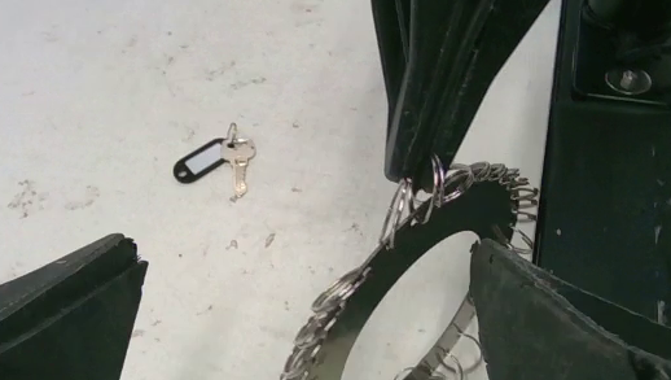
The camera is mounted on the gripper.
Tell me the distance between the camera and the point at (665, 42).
429 mm
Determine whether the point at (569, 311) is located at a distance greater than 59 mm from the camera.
yes
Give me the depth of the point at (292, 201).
374 mm
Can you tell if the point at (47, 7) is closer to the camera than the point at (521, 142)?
no
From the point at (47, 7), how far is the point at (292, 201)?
391 mm
